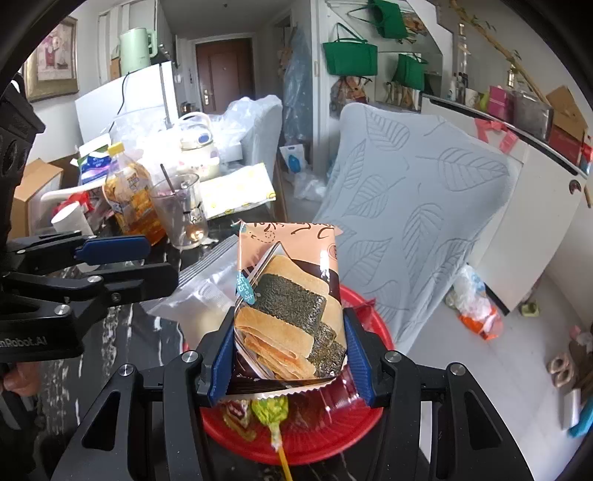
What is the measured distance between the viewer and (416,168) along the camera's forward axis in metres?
0.38

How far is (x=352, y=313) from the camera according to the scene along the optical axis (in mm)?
106

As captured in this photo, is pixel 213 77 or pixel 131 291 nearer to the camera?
pixel 131 291

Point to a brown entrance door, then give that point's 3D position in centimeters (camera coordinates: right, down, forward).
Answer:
(223,72), at (-107.3, -283.8, 264.9)

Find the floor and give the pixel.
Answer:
(524, 364)

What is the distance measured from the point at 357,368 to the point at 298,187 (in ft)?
6.29

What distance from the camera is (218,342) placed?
0.08m

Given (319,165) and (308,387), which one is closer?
(308,387)

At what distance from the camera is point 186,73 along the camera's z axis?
91.11 inches

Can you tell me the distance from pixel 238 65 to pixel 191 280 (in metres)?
3.98

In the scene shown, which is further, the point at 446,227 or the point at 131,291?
the point at 446,227

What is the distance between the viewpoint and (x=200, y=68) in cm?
244.5

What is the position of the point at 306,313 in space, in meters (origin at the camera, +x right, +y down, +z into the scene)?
(0.007, 0.028, 0.102)

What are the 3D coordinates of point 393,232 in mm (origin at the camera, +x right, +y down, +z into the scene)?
(204, -41, 424)

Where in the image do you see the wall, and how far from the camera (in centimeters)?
[325, 92], 152.1 centimeters

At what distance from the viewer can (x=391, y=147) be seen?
419 millimetres

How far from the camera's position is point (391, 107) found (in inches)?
62.78

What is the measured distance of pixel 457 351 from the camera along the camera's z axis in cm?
84.5

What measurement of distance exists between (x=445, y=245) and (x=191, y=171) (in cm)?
52.5

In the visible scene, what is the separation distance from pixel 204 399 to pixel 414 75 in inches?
98.00

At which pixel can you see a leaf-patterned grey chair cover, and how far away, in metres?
(408,207), 0.395 metres
